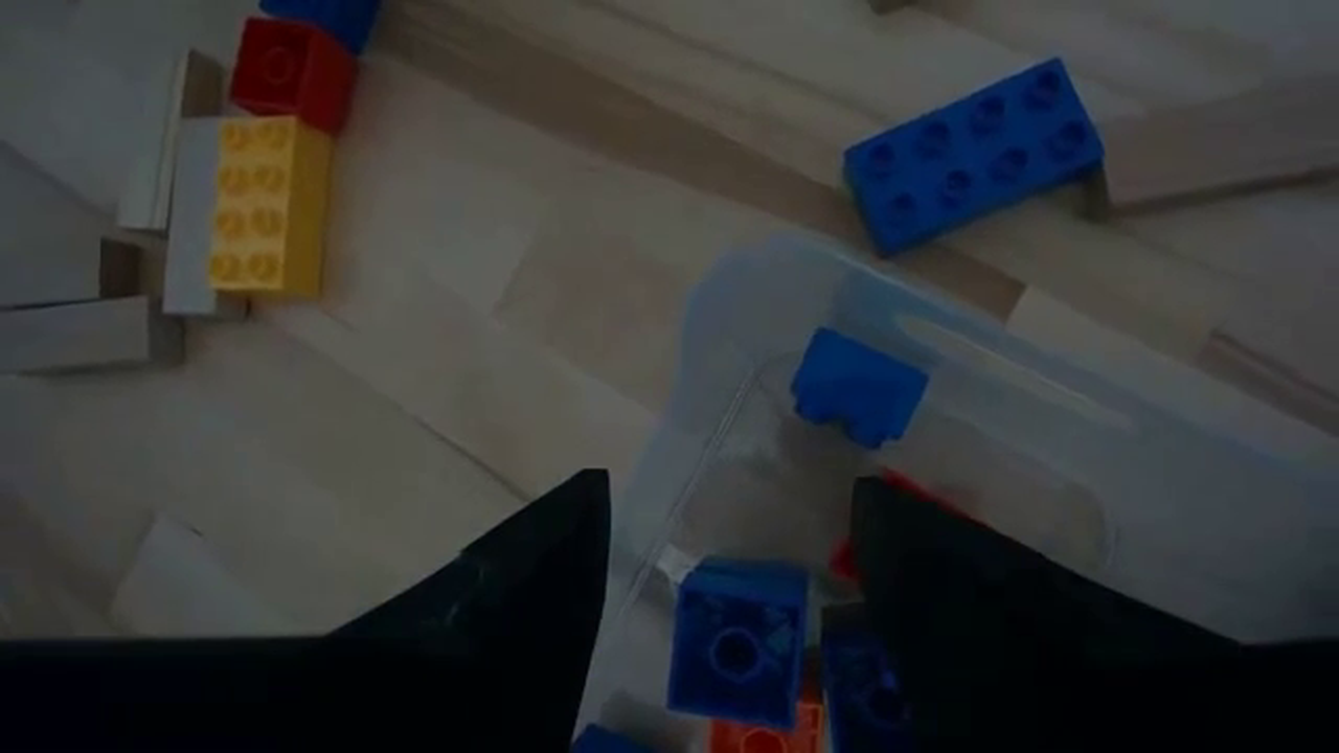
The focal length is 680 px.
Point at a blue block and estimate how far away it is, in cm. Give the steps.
Location: (996, 147)
Edge pixels: (950, 104), (995, 211)
Size in pixels = √((995 - 950)² + (211 - 104)²) = 116 px
Physical size ≈ 3.3 cm
Depth = focal length · physical size / size in pixels = 680 · 3.3 / 116 = 19.3 cm
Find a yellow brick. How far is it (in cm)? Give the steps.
Location: (266, 249)
Edge pixels: (264, 291), (278, 118)
Size in pixels = √((278 - 264)² + (291 - 118)²) = 174 px
Physical size ≈ 6.2 cm
Depth = focal length · physical size / size in pixels = 680 · 6.2 / 174 = 24.2 cm
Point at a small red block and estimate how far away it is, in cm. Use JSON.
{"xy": [296, 72], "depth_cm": 24.0}
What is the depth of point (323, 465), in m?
0.253
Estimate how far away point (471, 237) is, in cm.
24.6
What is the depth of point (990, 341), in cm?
20.7
